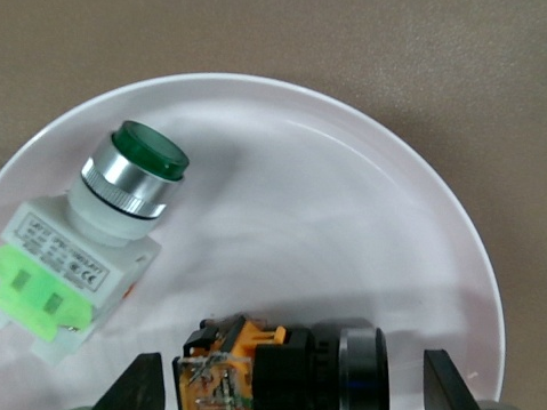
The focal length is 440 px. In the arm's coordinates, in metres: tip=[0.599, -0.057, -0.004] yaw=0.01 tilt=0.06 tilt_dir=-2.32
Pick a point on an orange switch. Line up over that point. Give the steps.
Orange switch: at (280, 385)
Going straight down, the gripper lands at: (293, 359)
Gap right in the image ≈ -0.001 m
Gap up in the image ≈ 0.006 m, ignoring height (the point only appears below the landing spot because of the viewpoint)
Image right, in the arm's axes = (cos(yaw), sin(yaw)) = (cos(0.01), sin(0.01)) = (1.000, 0.010)
Image up, in the arm's axes = (-sin(yaw), cos(yaw)) = (-0.010, 1.000)
Move = gap right * image right + gap up * image up = -0.001 * (1.000, 0.010) + 0.006 * (-0.010, 1.000) = (-0.001, 0.006) m
New position = tip + move = (0.599, -0.057) + (-0.001, 0.006) = (0.598, -0.051) m
Length of the move = sqrt((-0.001)^2 + 0.006^2) = 0.006 m
Lined up to begin with (within 0.02 m)? 0.006 < 0.02, so yes
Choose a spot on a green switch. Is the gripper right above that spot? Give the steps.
Green switch: at (80, 248)
Going straight down, the gripper lands at: (293, 359)
Gap right in the image ≈ -0.059 m
Gap up in the image ≈ 0.051 m
Image right, in the arm's axes = (cos(yaw), sin(yaw)) = (cos(0.01), sin(0.01)) = (1.000, 0.010)
Image up, in the arm's axes = (-sin(yaw), cos(yaw)) = (-0.010, 1.000)
Move = gap right * image right + gap up * image up = -0.059 * (1.000, 0.010) + 0.051 * (-0.010, 1.000) = (-0.060, 0.050) m
New position = tip + move = (0.599, -0.057) + (-0.060, 0.050) = (0.539, -0.007) m
Length of the move = sqrt((-0.060)^2 + 0.050^2) = 0.078 m
Lined up (within 0.02 m)? 0.078 >= 0.02, so no
